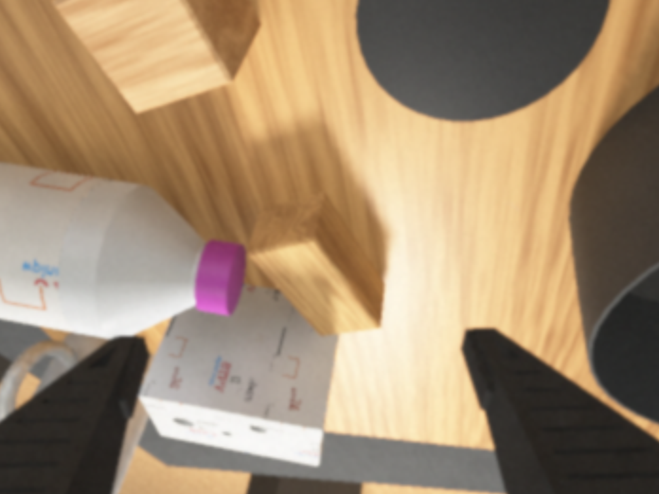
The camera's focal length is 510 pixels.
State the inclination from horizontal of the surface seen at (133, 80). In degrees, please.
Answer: 0 degrees
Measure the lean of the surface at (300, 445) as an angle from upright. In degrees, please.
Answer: 90 degrees
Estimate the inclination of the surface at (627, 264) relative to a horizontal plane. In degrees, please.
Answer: 89 degrees
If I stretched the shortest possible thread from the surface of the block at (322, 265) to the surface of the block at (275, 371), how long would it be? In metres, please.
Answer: 0.005 m
